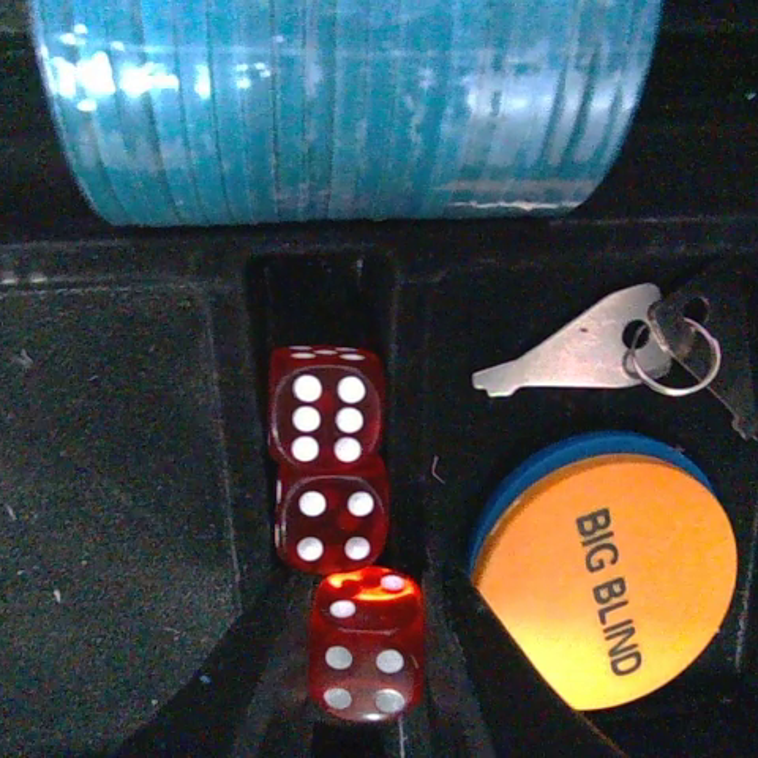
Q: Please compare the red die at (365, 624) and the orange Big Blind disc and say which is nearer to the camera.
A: The red die is in front.
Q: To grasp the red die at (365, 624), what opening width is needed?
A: Close to 1.6 centimetres.
